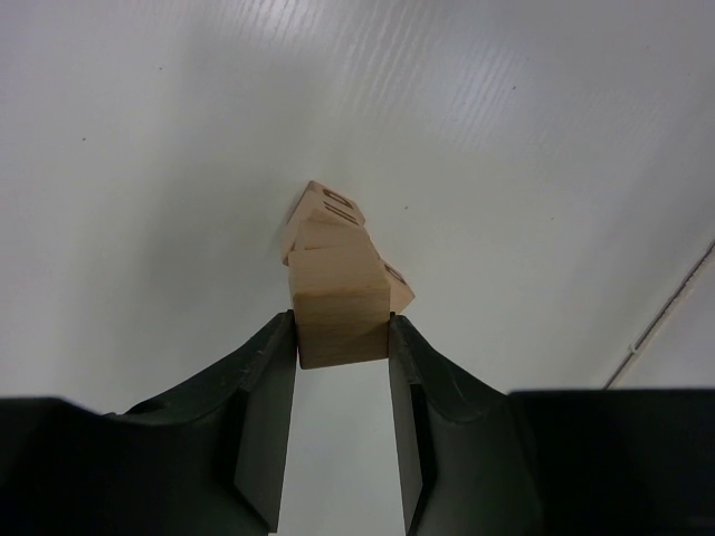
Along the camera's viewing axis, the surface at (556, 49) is 237 mm out.
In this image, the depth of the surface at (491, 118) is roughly 246 mm.
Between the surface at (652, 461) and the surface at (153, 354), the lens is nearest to the surface at (652, 461).
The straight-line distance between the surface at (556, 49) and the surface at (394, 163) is 107 mm.
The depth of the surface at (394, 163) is 246 mm.
